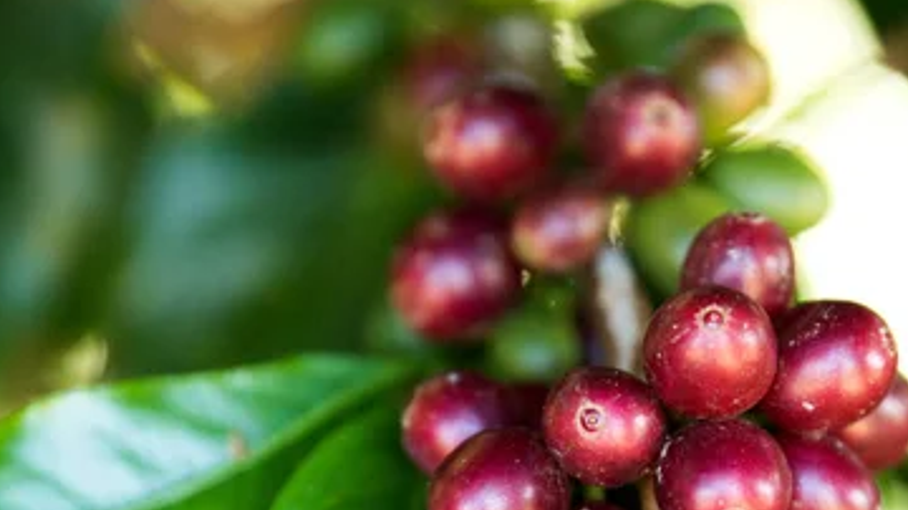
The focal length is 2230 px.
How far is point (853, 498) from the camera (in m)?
0.217
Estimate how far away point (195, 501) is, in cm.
25.8
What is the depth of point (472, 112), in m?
0.255
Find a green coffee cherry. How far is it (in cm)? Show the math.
Pixel: (770, 185)
Endpoints: (707, 165), (826, 205)
Size in the image = sqrt((826 - 707)**2 + (205 - 165)**2) = 126 px
Physical size ~ 1.4 cm
Distance from the camera = focal length * physical size / size in the image = 2230 * 1.4 / 126 = 24.8 cm
